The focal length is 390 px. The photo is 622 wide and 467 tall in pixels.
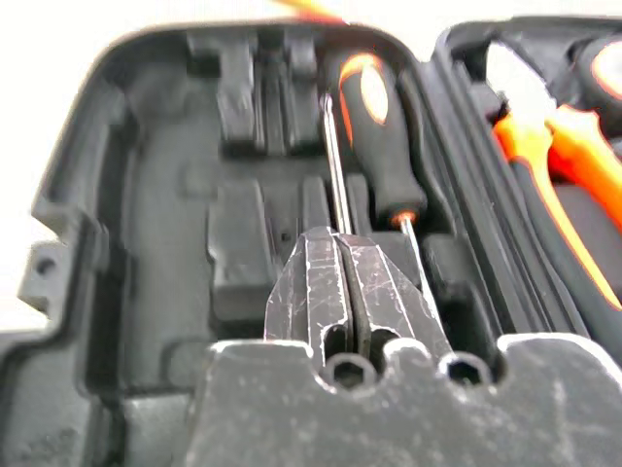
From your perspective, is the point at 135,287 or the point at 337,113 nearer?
the point at 135,287

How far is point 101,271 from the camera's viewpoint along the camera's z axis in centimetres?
11.8

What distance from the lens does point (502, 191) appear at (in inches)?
5.10

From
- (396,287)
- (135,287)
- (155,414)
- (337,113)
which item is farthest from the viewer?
(337,113)

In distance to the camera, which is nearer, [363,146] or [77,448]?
[77,448]

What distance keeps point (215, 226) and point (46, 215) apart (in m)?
0.050

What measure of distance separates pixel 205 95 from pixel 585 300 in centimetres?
16.5

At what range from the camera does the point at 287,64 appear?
0.572 ft

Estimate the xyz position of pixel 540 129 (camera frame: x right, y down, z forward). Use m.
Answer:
(0.090, -0.038, 0.148)

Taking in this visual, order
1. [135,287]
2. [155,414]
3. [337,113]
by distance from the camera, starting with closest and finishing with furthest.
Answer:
[155,414] → [135,287] → [337,113]

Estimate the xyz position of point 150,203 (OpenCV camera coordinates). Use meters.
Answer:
(-0.060, -0.009, 0.144)

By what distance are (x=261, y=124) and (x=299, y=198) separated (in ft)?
0.143

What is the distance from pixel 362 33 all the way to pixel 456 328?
13.8 centimetres

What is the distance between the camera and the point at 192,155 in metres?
0.158

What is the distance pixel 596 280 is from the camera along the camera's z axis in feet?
0.377

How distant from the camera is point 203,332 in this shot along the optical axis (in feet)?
0.394

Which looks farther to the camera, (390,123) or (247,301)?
(390,123)

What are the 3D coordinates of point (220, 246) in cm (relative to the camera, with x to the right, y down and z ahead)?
(-2.7, 0.5, 11.8)

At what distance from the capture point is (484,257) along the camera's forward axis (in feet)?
0.385

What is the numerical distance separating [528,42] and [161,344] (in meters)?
0.209

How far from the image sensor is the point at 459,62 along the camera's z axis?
180mm

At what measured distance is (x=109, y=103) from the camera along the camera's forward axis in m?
0.151

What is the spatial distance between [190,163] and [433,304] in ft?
0.350
